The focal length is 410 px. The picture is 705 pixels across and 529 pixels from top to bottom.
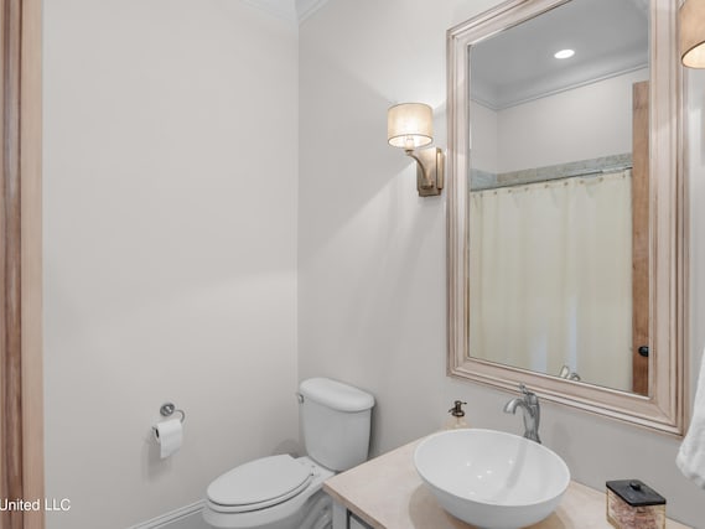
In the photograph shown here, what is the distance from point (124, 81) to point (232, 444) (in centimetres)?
170

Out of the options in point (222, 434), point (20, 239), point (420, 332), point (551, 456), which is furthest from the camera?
point (222, 434)

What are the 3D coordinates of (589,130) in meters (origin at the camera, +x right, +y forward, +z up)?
(0.69, 1.18, 0.39)

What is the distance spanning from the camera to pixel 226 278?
1.99 metres

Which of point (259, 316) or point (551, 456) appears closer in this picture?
point (551, 456)

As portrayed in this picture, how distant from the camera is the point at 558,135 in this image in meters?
1.24

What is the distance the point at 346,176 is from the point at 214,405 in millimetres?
1258

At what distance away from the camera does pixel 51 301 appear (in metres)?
1.55

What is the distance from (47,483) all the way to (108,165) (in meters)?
1.23

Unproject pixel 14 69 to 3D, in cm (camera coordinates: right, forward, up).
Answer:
(-48, 59, 28)

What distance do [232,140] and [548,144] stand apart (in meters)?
1.43

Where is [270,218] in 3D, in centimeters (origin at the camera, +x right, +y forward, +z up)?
(-43, 215, 24)

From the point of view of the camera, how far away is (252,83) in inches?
81.6

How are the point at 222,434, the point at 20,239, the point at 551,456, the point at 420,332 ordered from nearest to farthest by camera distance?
the point at 20,239
the point at 551,456
the point at 420,332
the point at 222,434

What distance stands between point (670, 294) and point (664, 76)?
54 centimetres

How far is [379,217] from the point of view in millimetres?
1766

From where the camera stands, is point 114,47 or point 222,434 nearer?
point 114,47

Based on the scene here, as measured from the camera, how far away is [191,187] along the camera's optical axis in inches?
73.9

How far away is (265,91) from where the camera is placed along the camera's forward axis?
2.12m

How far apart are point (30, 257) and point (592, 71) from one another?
1.40 metres

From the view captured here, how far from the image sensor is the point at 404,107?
144 centimetres

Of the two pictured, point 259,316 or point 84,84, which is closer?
point 84,84

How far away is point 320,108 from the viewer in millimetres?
2088
